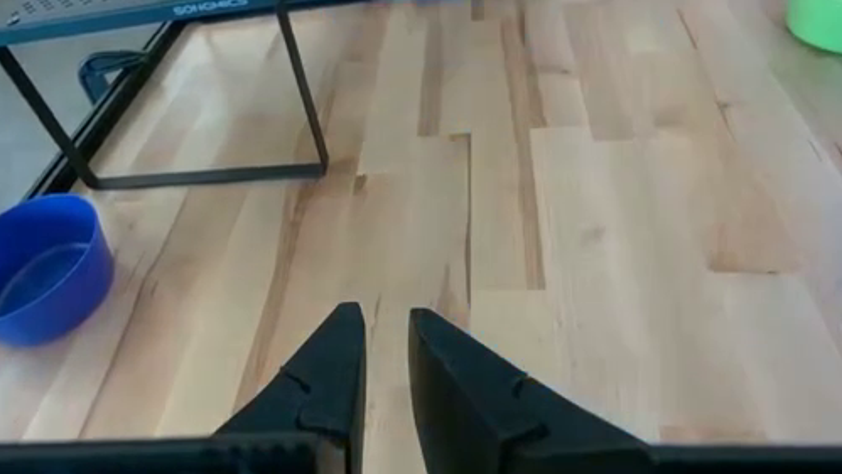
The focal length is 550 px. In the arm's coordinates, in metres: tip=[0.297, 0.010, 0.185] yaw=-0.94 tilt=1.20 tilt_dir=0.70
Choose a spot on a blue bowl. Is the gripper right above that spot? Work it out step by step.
Blue bowl: pixel (22, 285)
Spot straight below the gripper: below the image
Offset right in the image ≈ -0.290 m
Offset up in the image ≈ 0.218 m
Image right, in the arm's axes = (cos(yaw), sin(yaw)) = (cos(-0.94), sin(-0.94)) = (0.590, -0.808)
Image up, in the arm's axes = (-sin(yaw), cos(yaw)) = (0.808, 0.590)
Move = offset right × image right + offset up × image up = -0.290 × (0.590, -0.808) + 0.218 × (0.808, 0.590) = (0.005, 0.363) m
Target = tip + move = (0.297, 0.010) + (0.005, 0.363) = (0.302, 0.373) m
Length of the move = √(0.005² + 0.363²) = 0.363 m
Lined up (within 0.02 m)? 0.363 ≥ 0.02, so no
